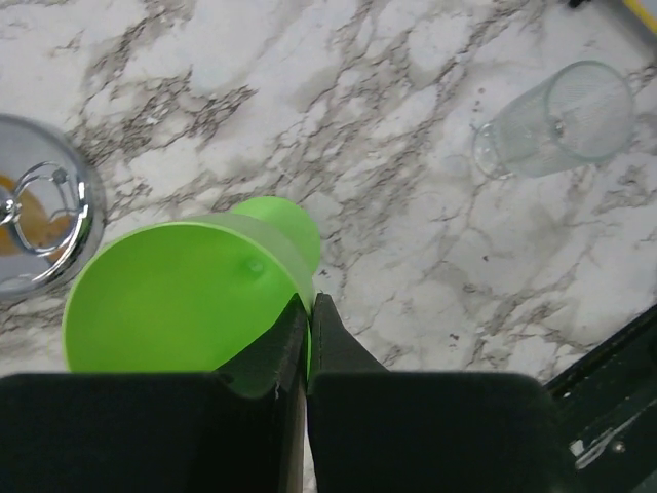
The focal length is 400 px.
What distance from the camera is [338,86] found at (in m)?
0.357

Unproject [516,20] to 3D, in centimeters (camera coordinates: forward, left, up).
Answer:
(37.7, -17.5, 21.9)

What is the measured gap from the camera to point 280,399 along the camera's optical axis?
69mm

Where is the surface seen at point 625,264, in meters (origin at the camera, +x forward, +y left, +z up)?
(0.398, -0.294, -0.013)

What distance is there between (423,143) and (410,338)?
0.179m

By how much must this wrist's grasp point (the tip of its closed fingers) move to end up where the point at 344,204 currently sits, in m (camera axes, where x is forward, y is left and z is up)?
(0.210, -0.018, 0.060)

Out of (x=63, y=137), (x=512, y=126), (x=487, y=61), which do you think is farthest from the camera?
(x=487, y=61)

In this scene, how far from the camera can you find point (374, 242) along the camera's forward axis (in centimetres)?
36.4

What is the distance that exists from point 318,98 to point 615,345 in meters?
0.376

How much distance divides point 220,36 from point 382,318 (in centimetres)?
28.5

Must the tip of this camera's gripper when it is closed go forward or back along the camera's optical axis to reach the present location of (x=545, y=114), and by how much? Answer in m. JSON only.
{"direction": "forward", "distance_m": 0.113}

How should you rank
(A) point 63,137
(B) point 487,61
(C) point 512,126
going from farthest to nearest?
1. (B) point 487,61
2. (A) point 63,137
3. (C) point 512,126

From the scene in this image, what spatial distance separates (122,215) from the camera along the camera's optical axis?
0.335m

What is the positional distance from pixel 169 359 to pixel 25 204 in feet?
0.775

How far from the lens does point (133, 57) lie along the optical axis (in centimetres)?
33.4

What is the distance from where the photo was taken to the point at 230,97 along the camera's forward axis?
1.131 ft

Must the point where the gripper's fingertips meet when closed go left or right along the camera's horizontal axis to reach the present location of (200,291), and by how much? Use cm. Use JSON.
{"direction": "left", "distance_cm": 5.2}

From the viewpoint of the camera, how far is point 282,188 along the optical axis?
0.352 metres

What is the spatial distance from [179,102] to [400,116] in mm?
194

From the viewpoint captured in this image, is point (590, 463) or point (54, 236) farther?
point (590, 463)

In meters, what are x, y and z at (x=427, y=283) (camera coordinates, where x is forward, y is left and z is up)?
(0.371, -0.088, -0.030)

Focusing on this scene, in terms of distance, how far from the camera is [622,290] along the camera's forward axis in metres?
0.398

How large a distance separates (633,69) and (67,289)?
1.848ft

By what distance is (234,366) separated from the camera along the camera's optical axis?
0.083 meters

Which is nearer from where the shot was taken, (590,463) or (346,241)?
(346,241)

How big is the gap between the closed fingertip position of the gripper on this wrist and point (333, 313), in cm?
2.8
